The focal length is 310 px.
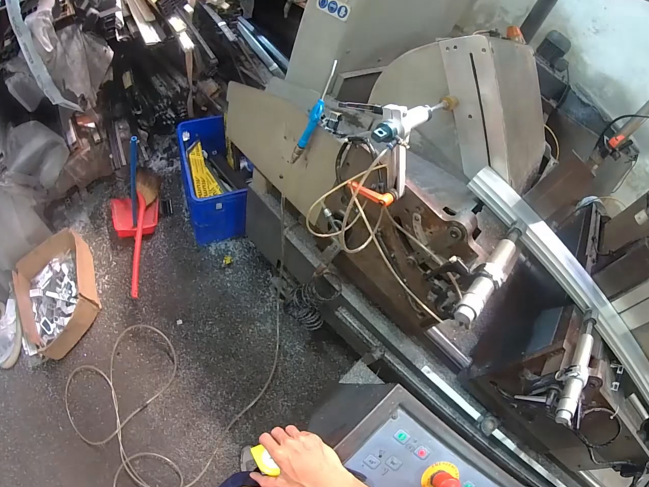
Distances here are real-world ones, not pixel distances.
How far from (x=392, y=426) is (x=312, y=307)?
777 mm

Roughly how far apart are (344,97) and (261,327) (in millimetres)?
1112

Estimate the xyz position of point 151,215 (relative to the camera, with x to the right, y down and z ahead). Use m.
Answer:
(-1.023, -0.175, 1.624)

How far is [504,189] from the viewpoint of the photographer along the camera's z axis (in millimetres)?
656

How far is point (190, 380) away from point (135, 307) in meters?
0.469

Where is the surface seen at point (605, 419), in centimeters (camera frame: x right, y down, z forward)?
(70.6, 46.2, 46.2)

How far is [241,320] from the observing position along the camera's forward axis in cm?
149.3

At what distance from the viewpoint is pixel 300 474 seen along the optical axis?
1.139ft

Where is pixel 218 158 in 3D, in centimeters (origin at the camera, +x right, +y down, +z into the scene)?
(-66.5, -51.9, 180.8)

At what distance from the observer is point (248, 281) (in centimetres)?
161.2

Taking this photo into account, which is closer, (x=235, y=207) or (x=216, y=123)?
(x=235, y=207)

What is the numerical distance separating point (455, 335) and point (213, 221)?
4.187ft

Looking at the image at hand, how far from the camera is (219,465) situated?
3.499 ft

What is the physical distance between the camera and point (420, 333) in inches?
37.53

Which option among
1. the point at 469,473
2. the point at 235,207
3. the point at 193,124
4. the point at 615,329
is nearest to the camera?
the point at 469,473

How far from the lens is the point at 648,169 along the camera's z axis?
140.9cm

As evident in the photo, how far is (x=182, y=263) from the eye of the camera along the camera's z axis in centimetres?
156.9

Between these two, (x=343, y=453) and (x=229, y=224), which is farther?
(x=229, y=224)

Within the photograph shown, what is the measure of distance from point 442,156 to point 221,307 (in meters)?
1.234

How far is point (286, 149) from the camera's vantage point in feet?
2.972

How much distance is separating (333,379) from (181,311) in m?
0.828

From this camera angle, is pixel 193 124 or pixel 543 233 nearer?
pixel 543 233

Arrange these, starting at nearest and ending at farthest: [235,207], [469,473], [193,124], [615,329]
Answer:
[469,473] < [615,329] < [235,207] < [193,124]
